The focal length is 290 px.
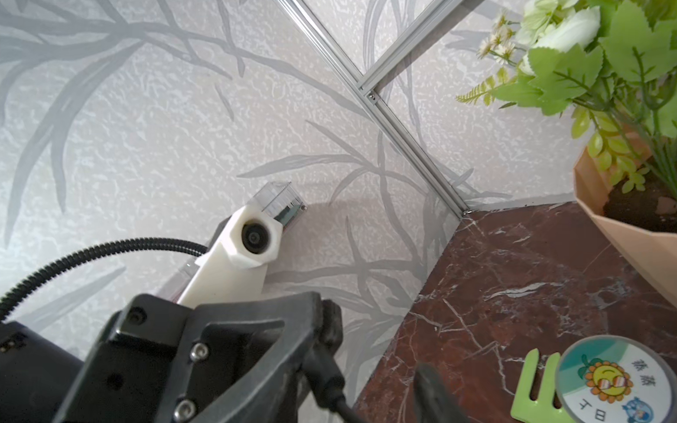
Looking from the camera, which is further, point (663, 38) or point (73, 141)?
point (73, 141)

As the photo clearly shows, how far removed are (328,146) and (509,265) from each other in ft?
1.42

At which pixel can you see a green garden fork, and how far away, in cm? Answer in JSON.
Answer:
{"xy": [540, 397], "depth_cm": 33.9}

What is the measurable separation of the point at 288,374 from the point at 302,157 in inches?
22.87

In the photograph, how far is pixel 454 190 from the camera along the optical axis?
29.66 inches

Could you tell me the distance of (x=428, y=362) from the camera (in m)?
0.50

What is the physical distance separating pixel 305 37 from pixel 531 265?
24.78 inches

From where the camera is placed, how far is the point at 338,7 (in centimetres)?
57.9

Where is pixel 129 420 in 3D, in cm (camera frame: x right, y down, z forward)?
(-8.0, 7.5, 11.6)

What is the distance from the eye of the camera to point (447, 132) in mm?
640

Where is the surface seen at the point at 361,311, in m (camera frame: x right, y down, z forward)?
(0.054, 0.213, 0.669)

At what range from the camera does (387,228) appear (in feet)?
2.33

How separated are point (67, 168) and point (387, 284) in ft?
2.08

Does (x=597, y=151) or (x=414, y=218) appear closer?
(x=597, y=151)

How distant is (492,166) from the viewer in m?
0.62

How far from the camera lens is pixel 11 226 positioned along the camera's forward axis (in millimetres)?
465

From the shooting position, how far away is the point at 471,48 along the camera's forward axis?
474 millimetres
